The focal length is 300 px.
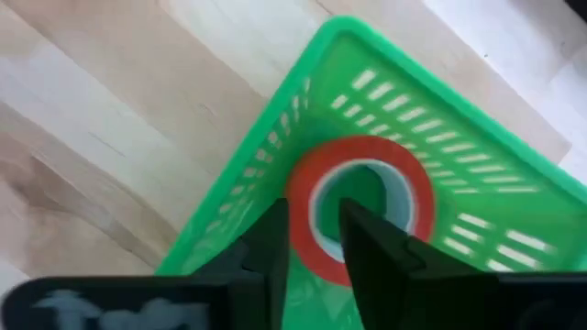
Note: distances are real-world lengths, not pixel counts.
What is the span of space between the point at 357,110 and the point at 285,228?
6.6 cm

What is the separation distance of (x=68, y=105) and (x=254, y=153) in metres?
0.11

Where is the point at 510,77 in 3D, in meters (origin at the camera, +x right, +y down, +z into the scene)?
(0.114, -0.045, 0.155)

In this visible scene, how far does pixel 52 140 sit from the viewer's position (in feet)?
0.44

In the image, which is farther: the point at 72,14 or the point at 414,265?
the point at 72,14

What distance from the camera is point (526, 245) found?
0.371ft

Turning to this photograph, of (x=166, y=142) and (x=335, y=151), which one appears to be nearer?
(x=335, y=151)

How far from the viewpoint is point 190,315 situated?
3.5cm

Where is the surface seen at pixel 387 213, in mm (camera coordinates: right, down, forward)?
(45, 23, 140)

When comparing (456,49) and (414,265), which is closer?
(414,265)

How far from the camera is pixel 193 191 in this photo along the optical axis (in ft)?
0.46

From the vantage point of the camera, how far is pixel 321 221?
0.463ft

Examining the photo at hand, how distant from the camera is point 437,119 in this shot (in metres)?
0.10

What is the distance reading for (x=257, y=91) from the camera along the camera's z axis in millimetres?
143

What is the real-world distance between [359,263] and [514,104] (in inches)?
5.26

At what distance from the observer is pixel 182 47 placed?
0.456 feet

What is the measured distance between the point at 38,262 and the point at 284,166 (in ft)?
0.40

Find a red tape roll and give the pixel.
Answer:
(361, 206)
